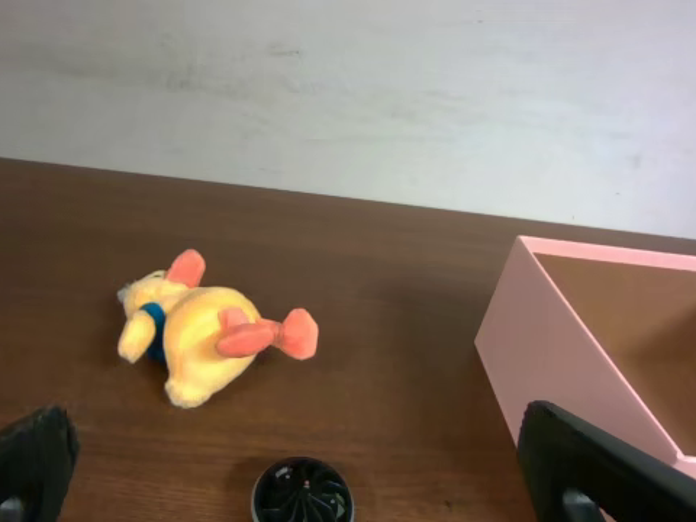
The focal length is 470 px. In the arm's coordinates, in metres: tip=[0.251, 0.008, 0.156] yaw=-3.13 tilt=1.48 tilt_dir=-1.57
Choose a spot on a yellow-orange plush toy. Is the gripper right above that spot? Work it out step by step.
Yellow-orange plush toy: pixel (197, 337)
Where the gripper would land: below the picture
Error right in the picture: about -0.047 m
Error up in the picture: about 0.163 m
Picture right, in the arm's axes = (cos(yaw), sin(yaw)) = (cos(-3.13), sin(-3.13)) = (-1.000, -0.012)
Picture up, in the arm's axes = (-sin(yaw), cos(yaw)) = (0.012, -1.000)
Move = error right * picture right + error up * picture up = -0.047 * (-1.000, -0.012) + 0.163 * (0.012, -1.000) = (0.049, -0.162) m
Goal = tip + move = (0.251, 0.008) + (0.049, -0.162) = (0.300, -0.154) m
Length of the move = sqrt(0.049^2 + (-0.162)^2) = 0.169 m
Lined up (within 0.02 m)? 0.169 >= 0.02, so no
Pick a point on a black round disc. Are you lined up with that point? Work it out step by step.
Black round disc: pixel (302, 493)
Where the gripper would land: below the picture
Error right in the picture: about 0.021 m
Error up in the picture: about 0.080 m
Picture right, in the arm's axes = (cos(yaw), sin(yaw)) = (cos(-3.13), sin(-3.13)) = (-1.000, -0.012)
Picture up, in the arm's axes = (-sin(yaw), cos(yaw)) = (0.012, -1.000)
Move = error right * picture right + error up * picture up = 0.021 * (-1.000, -0.012) + 0.080 * (0.012, -1.000) = (-0.020, -0.080) m
Goal = tip + move = (0.251, 0.008) + (-0.020, -0.080) = (0.231, -0.072) m
Length of the move = sqrt((-0.020)^2 + (-0.080)^2) = 0.082 m
Lined up (within 0.02 m)? 0.082 >= 0.02, so no
